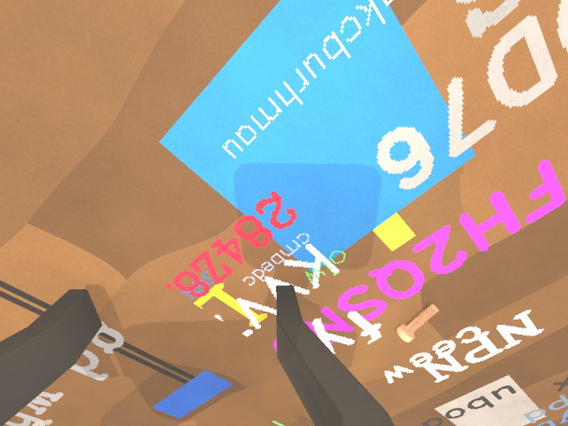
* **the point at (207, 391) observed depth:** 151 mm
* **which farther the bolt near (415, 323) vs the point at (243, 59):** The bolt near (415, 323)
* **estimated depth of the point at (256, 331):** 130 mm
